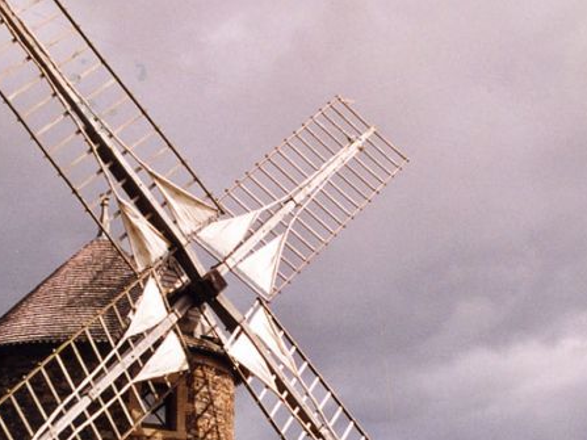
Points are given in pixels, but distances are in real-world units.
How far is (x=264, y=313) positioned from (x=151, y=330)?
237cm

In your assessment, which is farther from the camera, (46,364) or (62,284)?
(62,284)

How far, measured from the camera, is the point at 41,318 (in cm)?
1915

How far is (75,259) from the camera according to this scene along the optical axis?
21325 mm

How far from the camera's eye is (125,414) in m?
17.9

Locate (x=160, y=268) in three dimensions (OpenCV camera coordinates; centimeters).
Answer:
(-228, 84, 1929)

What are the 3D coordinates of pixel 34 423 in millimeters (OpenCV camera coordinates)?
(-4221, 3320, 18135)

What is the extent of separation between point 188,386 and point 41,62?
5986mm

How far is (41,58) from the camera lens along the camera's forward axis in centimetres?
1878

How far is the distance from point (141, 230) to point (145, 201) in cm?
49

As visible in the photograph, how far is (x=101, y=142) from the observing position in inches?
734

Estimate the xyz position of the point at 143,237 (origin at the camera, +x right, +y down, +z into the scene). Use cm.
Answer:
(-248, 29, 1862)

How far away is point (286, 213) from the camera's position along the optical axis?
2077 centimetres

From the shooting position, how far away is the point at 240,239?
1968 cm

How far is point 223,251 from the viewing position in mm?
19337

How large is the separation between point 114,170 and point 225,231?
7.21 ft

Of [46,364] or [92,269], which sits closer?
[46,364]

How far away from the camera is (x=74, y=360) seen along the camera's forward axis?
18.3 m

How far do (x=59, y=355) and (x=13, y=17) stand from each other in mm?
5678

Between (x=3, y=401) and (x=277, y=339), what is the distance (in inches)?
208
